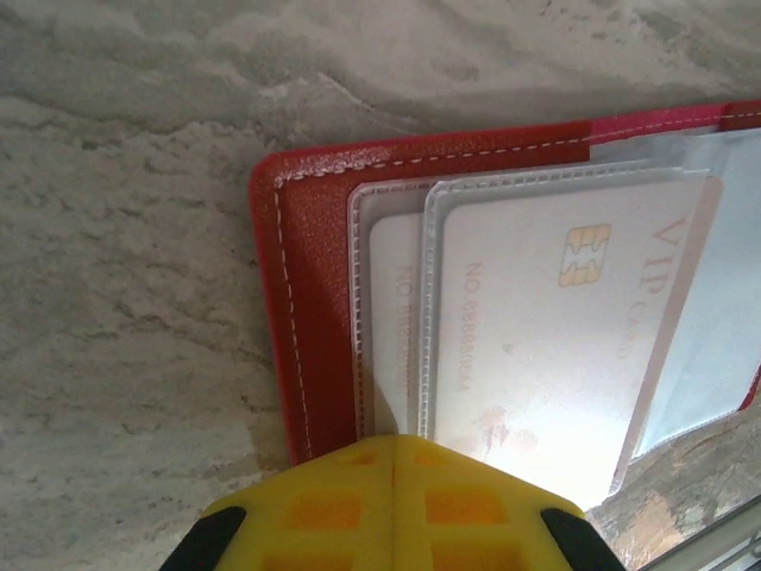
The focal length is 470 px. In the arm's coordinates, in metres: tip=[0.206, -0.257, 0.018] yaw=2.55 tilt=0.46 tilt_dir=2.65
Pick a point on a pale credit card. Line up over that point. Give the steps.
Pale credit card: at (535, 345)
Going straight down, the gripper lands at: (377, 438)
Offset right in the image ≈ 0.031 m
Offset up in the image ≈ 0.020 m
Image right, in the arm's axes = (cos(yaw), sin(yaw)) = (cos(2.55), sin(2.55)) = (-0.830, 0.558)
Image up, in the arm's axes = (-sin(yaw), cos(yaw)) = (-0.558, -0.830)
Move = offset right · image right + offset up · image up = 0.031 · (-0.830, 0.558) + 0.020 · (-0.558, -0.830) = (-0.037, 0.001) m
Goal = tip + move = (0.206, -0.257) + (-0.037, 0.001) = (0.169, -0.256) m
Length of the move = √((-0.037)² + 0.001²) = 0.037 m
Lined up to begin with (within 0.02 m)? 0.037 ≥ 0.02, so no
